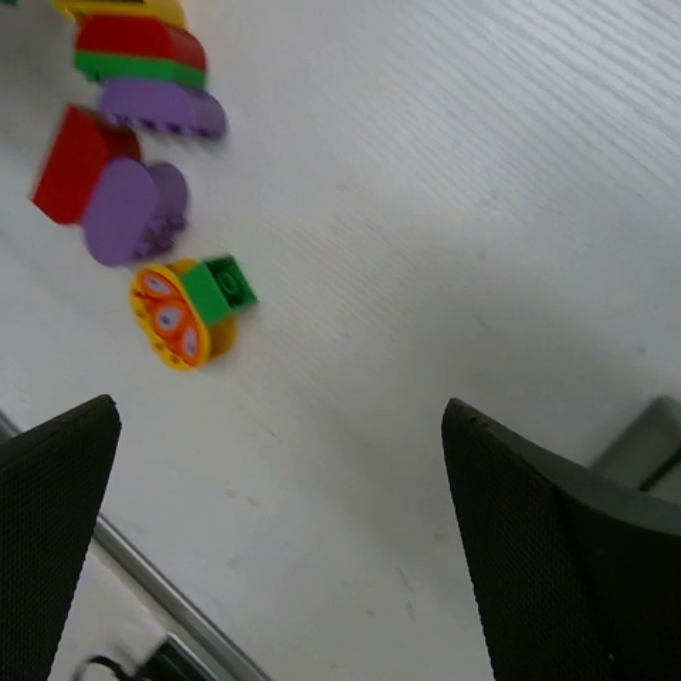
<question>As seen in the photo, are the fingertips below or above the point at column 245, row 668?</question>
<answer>The fingertips appear above the point at column 245, row 668 in the photo.</answer>
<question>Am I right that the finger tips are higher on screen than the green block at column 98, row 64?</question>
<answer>No.</answer>
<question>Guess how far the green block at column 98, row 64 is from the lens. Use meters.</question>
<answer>The depth is 0.285 metres.</answer>
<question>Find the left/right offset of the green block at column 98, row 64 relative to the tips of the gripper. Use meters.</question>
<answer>About 0.101 metres left, I think.</answer>
